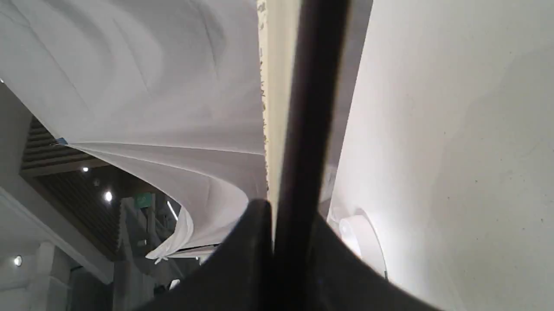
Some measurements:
> What's the distance from my viewpoint to the surface at column 506, row 145?
10.1 inches
> I wonder if the surface at column 393, row 117 is further away from the camera than the surface at column 349, row 115. Return a boolean.
False
> distance the surface at column 506, row 145 and the surface at column 149, row 272
214.0 inches
